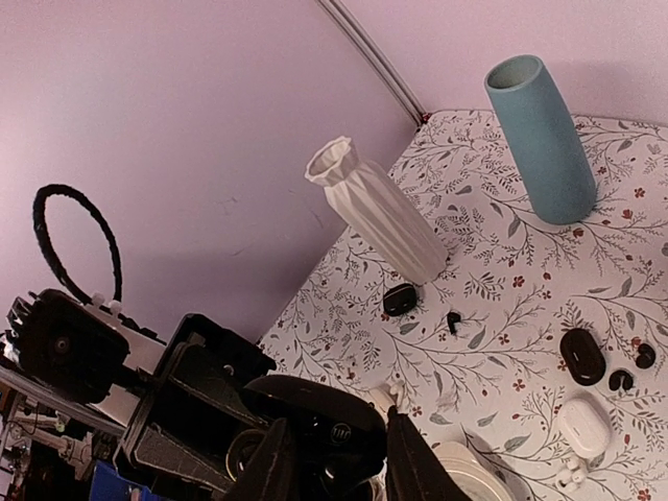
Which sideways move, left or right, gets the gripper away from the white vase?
Left

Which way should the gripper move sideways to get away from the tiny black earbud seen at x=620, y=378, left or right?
Left

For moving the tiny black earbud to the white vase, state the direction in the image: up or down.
Up

